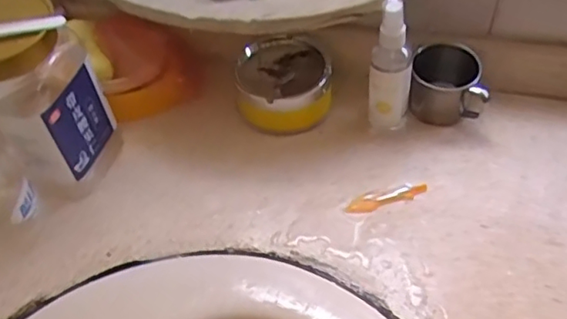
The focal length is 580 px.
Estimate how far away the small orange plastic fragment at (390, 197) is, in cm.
53.0
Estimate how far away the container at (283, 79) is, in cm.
60.1
